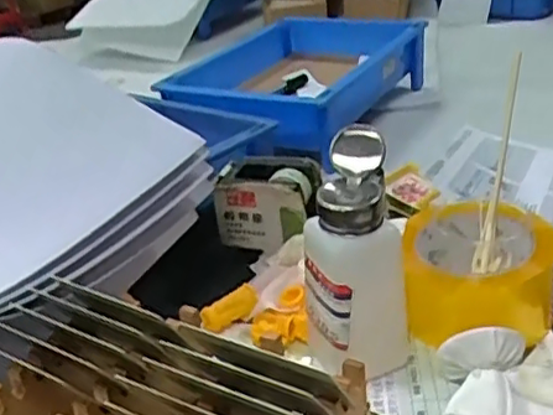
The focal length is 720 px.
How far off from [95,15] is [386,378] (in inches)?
33.72

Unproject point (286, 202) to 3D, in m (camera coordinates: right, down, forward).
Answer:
(0.008, -0.004, 0.541)

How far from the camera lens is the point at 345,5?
0.980 metres

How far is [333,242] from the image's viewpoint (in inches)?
16.53

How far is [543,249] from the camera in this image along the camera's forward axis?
1.522ft

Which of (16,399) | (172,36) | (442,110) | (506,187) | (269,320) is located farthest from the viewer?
(172,36)

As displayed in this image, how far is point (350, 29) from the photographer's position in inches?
31.29

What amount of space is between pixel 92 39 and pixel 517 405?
3.072 feet

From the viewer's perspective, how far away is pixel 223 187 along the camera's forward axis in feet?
1.840

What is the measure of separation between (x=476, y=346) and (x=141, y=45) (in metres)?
0.837

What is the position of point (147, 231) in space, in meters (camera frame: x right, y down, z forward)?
(-0.088, 0.016, 0.492)

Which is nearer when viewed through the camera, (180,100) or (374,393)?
(374,393)

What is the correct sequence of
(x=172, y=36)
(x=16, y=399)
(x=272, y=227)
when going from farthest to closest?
(x=172, y=36) > (x=272, y=227) > (x=16, y=399)

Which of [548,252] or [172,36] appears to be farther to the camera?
[172,36]

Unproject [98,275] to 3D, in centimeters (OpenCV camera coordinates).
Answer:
(-11.5, 4.4, 46.4)

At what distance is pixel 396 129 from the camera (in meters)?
0.839

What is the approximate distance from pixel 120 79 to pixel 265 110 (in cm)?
44.2

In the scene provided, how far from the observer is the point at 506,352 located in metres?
0.419

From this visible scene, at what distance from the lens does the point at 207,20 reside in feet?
3.881

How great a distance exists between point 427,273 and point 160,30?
0.747m

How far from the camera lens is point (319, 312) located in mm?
444

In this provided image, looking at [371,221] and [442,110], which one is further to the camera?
[442,110]

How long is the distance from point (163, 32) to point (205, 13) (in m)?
0.139
